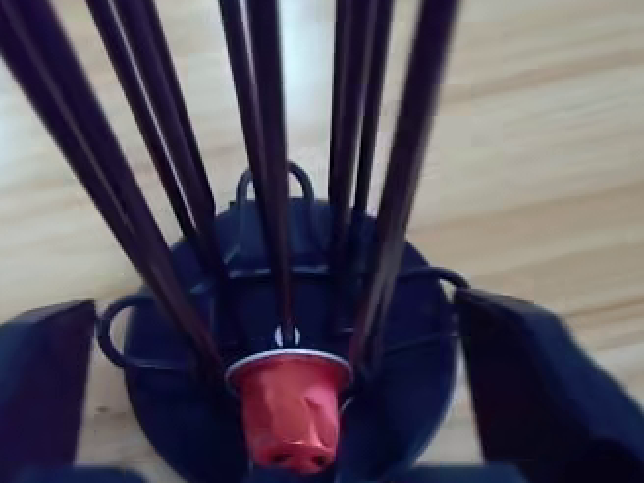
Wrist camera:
Which of these is closer to the viewer: the point at 409,340 or the small red capsule seen at 285,407? The small red capsule seen at 285,407.
What's the distance to the point at 423,364 from the camera position in centimeters? About 18.6 centimeters.
Tell me the distance between the camera and the point at 242,448. (Unit: centimeters) About 17.1 centimeters.
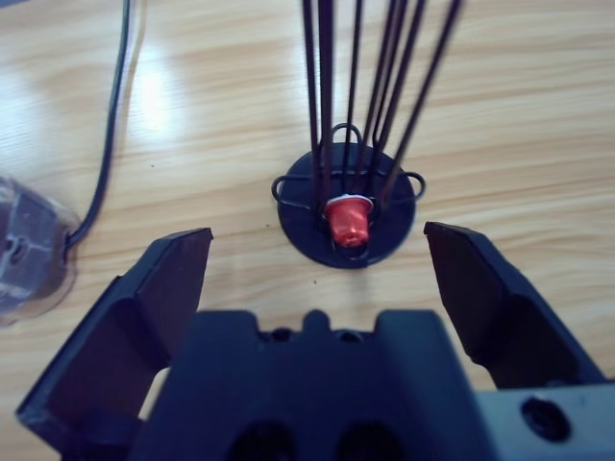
Which of these is closer to the viewer: the red capsule seen at 346,219 or the point at 24,133? The red capsule seen at 346,219.
What's the distance to the point at 371,285 from the camera position in centimeters? About 21.3 centimeters.
Tell me the distance between the camera and the point at 470,280. (Unit: centimeters) About 8.7 centimeters.
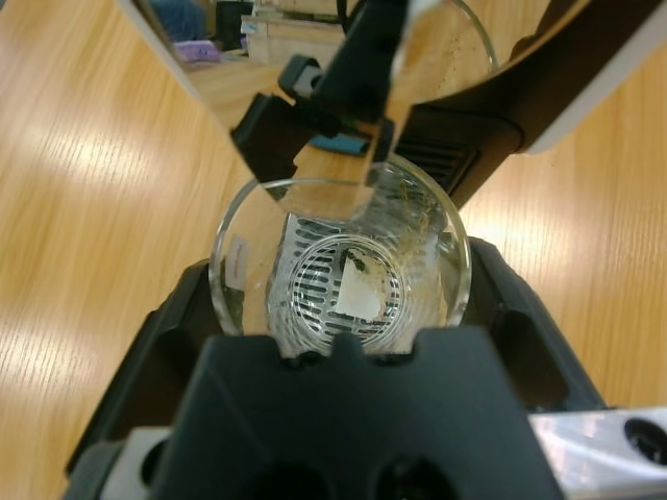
Which of these is closer to the viewer: the point at 604,363 or the point at 597,34? The point at 597,34.
What's the distance to the point at 163,125 from the camera position in centimeters? About 22.2 centimeters.
Tell me the distance between the camera and the point at 491,126. (Unit: centimeters) About 7.4 centimeters.
